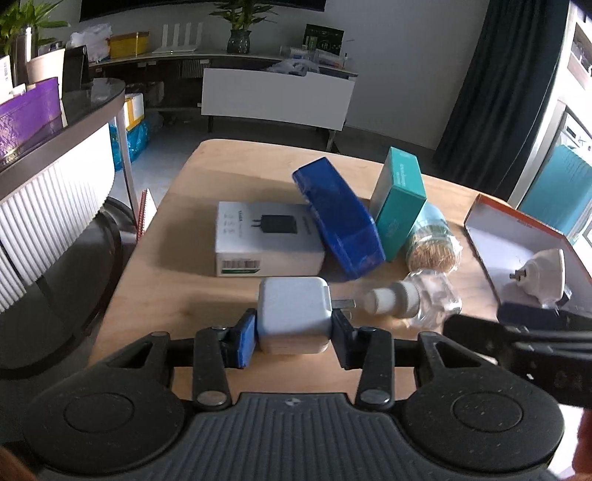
hey which is further back, point x=487, y=247 or point x=418, y=275 -> point x=487, y=247
What's the camera's distance to point x=467, y=94, in cm? Digits only. -> 108.5
Is point x=226, y=227 or is point x=445, y=101 the farther one from the camera? -> point x=445, y=101
